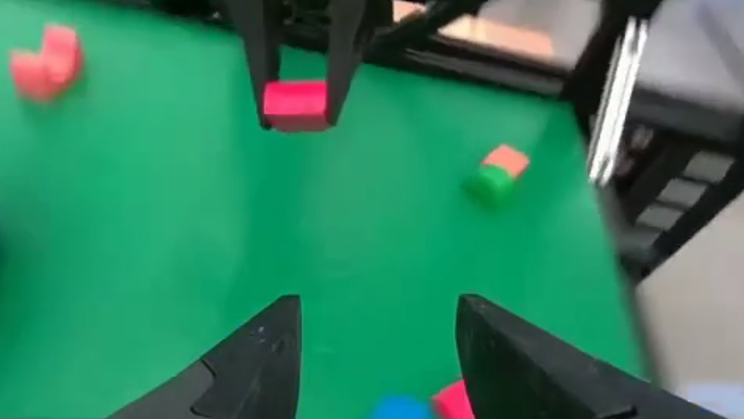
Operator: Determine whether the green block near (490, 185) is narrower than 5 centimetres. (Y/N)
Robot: Y
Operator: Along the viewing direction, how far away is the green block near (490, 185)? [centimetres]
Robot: 43.3
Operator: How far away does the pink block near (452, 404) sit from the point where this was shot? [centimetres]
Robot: 30.5
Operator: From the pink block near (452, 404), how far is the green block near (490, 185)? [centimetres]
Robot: 20.4
